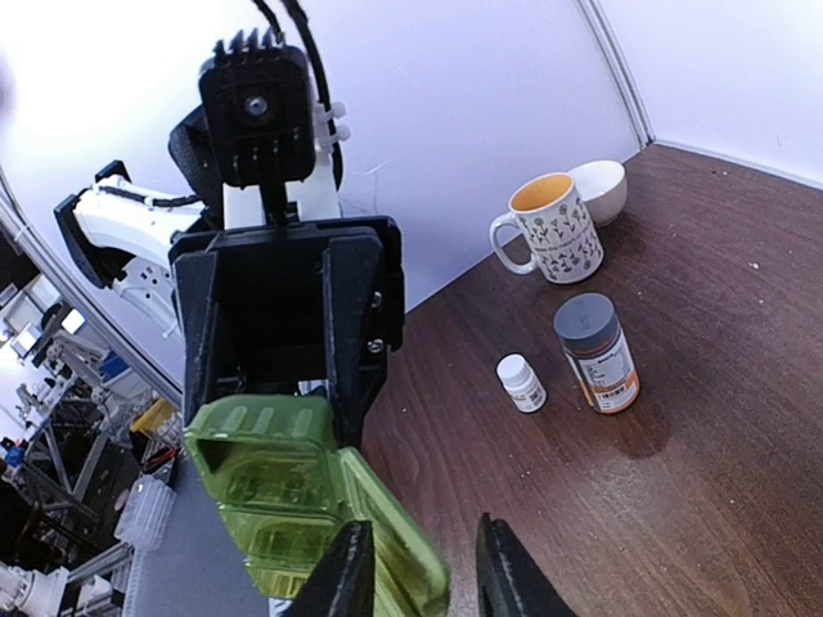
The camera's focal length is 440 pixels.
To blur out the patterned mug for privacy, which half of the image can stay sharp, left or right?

left

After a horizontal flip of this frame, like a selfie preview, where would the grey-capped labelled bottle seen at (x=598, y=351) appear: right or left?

left

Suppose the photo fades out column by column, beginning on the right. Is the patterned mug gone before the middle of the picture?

yes

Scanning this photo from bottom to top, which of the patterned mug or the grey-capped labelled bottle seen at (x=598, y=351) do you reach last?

the patterned mug

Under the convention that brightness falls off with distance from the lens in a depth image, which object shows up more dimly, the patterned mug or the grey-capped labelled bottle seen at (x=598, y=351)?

the patterned mug

